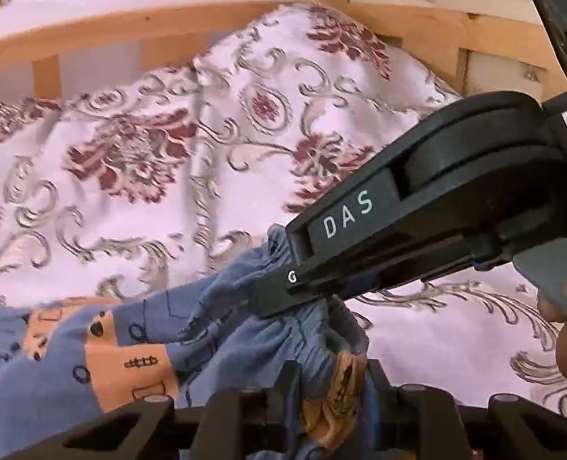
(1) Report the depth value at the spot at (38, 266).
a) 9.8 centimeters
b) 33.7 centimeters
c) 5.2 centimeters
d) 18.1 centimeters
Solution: b)
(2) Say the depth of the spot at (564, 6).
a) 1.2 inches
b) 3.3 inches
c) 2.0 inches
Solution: b)
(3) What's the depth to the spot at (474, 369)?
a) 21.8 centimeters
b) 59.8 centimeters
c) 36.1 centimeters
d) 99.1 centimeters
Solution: a)
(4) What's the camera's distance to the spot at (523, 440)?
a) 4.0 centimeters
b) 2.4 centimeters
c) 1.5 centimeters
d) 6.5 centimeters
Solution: d)
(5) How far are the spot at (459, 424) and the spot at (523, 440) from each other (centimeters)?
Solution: 1.4 centimeters
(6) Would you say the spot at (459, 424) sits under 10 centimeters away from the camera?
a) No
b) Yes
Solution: b)
